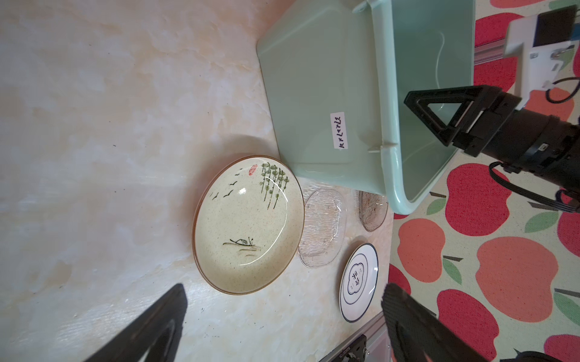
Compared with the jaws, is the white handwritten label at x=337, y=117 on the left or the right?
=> Right.
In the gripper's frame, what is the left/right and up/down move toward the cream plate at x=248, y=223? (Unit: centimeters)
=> Left: 5.2cm / down: 10.5cm.
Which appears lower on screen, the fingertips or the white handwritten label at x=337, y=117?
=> The fingertips.
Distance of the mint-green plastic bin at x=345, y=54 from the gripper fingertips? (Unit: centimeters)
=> 19.3cm.
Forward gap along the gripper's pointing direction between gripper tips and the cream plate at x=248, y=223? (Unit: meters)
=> 0.181m.
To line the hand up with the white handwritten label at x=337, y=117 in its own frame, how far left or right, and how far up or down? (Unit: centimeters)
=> Right: 5.9cm / up: 4.3cm.
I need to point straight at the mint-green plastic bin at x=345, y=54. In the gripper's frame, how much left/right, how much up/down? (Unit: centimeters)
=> Right: 5.8cm / up: 9.9cm.
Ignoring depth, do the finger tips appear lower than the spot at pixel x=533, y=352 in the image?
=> No.
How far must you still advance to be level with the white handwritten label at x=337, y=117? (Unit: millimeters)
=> 163mm.
